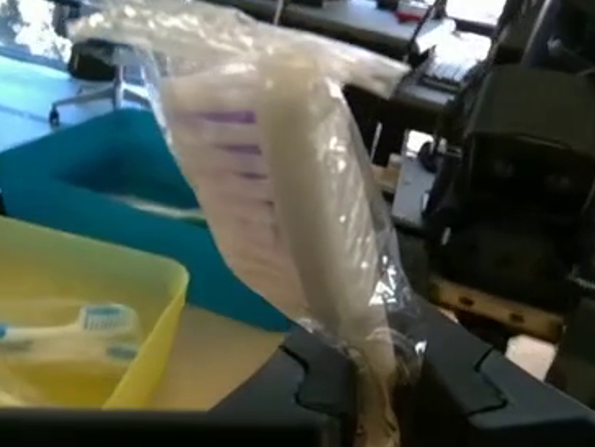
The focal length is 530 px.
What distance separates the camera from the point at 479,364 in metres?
0.070

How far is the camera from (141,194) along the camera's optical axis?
52.7 cm

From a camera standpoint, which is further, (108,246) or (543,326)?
(108,246)

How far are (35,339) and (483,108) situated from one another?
0.243 meters

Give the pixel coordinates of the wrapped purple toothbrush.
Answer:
(277,159)

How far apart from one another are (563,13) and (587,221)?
0.089m

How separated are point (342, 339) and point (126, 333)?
24.5cm

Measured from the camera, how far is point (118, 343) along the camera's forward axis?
0.295 metres

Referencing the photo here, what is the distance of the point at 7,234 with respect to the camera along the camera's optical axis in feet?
1.064

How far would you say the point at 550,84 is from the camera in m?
0.179

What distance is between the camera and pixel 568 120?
0.564ft

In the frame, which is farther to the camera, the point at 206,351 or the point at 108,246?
the point at 206,351

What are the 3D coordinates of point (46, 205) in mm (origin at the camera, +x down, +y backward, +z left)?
(-13, -385, 180)

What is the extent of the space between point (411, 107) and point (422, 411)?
0.815 m

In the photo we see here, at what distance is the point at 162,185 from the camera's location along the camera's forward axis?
0.543 metres

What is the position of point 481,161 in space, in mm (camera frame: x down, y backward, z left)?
(-23, -191, -67)

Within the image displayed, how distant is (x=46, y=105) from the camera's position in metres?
2.953

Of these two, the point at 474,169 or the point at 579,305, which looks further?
the point at 474,169
